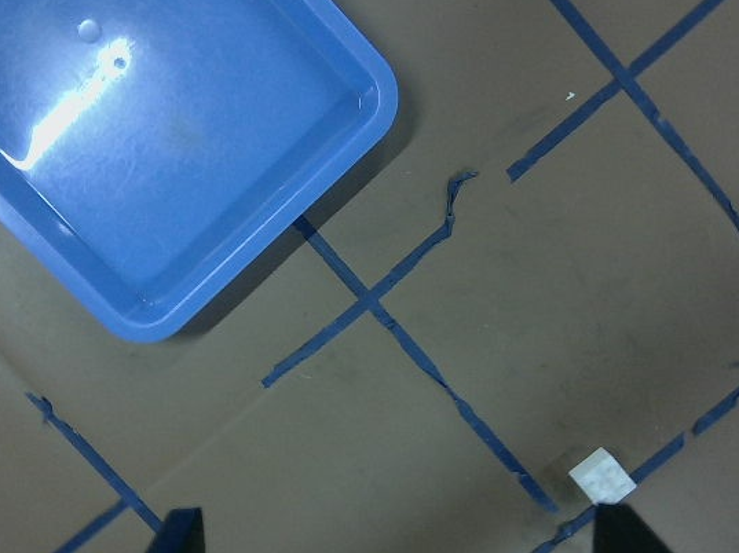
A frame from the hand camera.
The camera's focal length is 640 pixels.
The distance between the lens and the spot at (48, 179) is 45.8 centimetres.
Along the camera's viewing axis, the spot at (436, 289) is 47.1 centimetres out.
From where the picture was taken, the spot at (59, 149) is about 45.6 centimetres away.
The depth of the spot at (629, 52) is 45.5 centimetres.
